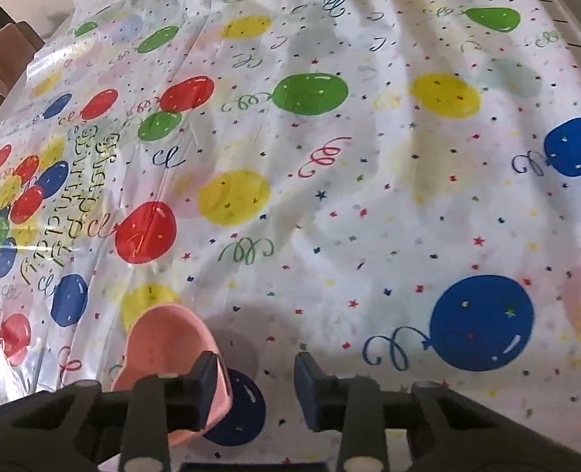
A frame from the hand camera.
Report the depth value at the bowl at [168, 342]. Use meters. About 0.162 m
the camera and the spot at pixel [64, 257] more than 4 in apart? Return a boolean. True
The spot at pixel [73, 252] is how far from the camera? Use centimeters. About 24.1 cm
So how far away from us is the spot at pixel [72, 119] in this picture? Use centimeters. About 32.9 cm
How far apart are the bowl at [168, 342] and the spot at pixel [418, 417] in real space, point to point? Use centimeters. About 12.3 cm
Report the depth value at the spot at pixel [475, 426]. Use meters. About 0.069 m
